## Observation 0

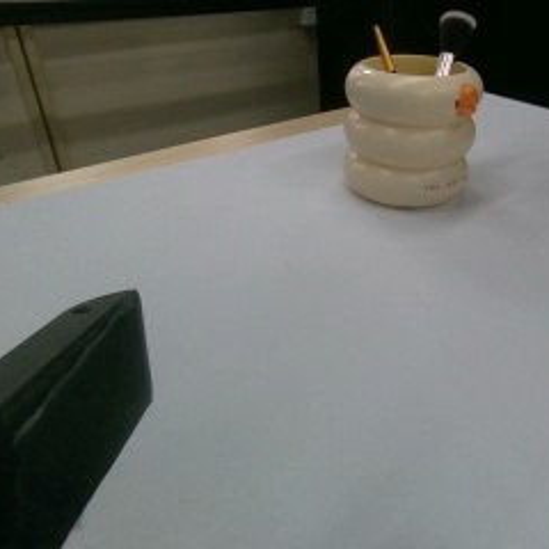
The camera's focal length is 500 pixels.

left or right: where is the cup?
Right
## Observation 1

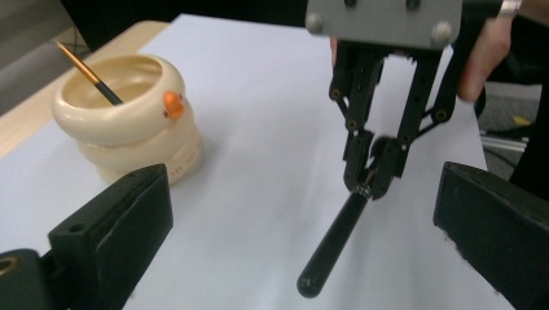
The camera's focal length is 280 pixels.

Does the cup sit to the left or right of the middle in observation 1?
Left
